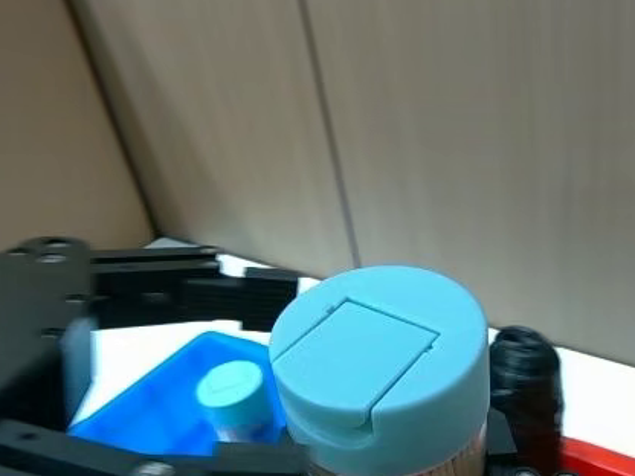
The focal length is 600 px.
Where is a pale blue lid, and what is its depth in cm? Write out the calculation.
Position in the image: (377, 353)
Opposite edges: (275, 377), (488, 366)
Size in pixels = √((488 − 275)² + (377 − 366)²) = 213 px
True size ≈ 4.1 cm
Depth = focal length × true size ÷ size in pixels = 600 × 4.1 ÷ 213 = 11.5 cm
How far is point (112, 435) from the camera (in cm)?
45.5
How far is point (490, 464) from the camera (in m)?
0.141
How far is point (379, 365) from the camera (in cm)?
11.2
